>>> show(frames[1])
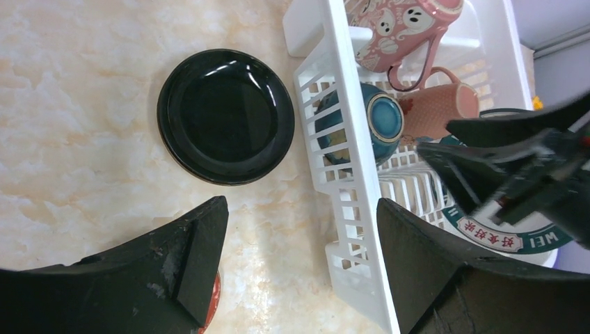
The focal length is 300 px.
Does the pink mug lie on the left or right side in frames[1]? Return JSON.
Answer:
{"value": "right"}
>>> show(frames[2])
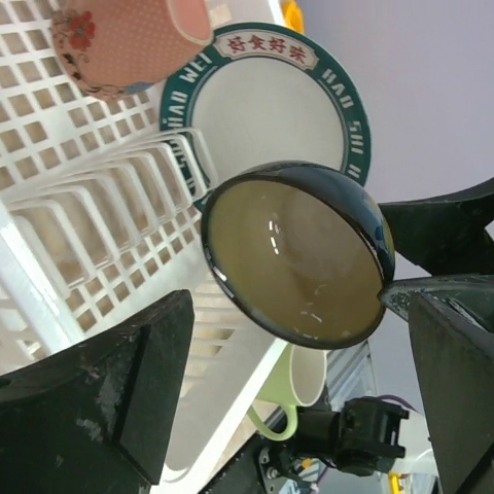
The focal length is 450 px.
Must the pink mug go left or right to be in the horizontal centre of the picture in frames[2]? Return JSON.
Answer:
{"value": "right"}
